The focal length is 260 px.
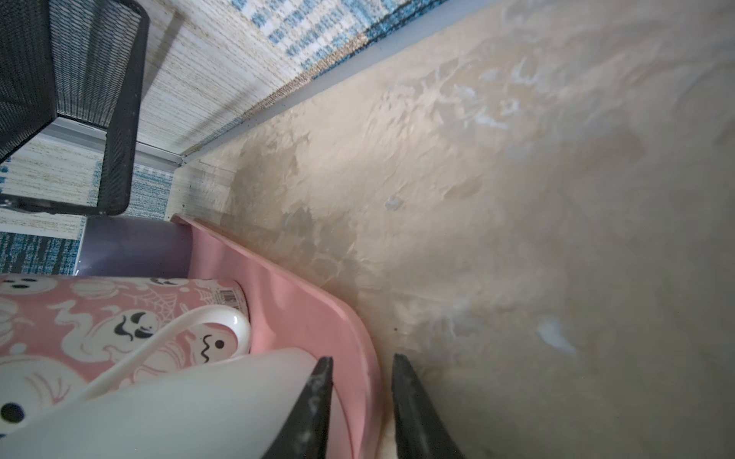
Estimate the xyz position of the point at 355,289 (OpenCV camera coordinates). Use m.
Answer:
(-0.004, 0.028, 0.122)

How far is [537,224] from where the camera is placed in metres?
0.078

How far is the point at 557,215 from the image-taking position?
0.246 ft

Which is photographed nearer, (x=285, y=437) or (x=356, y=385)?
(x=285, y=437)

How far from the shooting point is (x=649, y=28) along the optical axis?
2.71 inches

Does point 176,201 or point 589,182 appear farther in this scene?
point 176,201

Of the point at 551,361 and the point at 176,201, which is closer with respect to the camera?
the point at 551,361

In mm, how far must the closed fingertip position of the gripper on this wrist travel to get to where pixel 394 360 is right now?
13

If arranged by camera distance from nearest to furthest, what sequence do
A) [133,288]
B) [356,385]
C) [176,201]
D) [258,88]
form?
[356,385]
[133,288]
[258,88]
[176,201]

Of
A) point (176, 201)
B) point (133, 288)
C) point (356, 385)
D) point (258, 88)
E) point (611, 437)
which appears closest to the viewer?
point (611, 437)

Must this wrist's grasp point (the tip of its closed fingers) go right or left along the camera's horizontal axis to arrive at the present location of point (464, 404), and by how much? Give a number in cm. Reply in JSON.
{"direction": "right", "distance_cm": 3.3}

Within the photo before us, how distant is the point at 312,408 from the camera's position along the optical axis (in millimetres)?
69

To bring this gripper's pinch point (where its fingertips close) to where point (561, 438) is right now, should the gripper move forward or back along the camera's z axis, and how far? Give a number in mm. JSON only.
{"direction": "back", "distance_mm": 28}

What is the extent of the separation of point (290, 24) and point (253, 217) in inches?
5.16

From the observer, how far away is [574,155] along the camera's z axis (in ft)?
0.246

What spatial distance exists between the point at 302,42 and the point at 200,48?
0.302 ft

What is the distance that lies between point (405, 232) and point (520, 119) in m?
0.055

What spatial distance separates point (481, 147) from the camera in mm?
94

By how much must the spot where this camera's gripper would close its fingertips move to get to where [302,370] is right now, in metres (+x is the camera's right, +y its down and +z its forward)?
(-0.024, 0.007, 0.014)

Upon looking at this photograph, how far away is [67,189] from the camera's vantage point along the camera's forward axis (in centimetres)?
42.0

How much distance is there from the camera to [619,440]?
0.059 meters

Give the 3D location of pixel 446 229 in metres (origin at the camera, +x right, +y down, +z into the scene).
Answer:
(0.031, 0.001, 0.097)

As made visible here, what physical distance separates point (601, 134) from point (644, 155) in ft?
0.035

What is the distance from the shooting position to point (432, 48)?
11.7cm

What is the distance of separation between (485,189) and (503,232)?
15mm

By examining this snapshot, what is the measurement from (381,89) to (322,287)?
102mm

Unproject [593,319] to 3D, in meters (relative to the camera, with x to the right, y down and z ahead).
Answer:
(0.059, 0.022, 0.066)
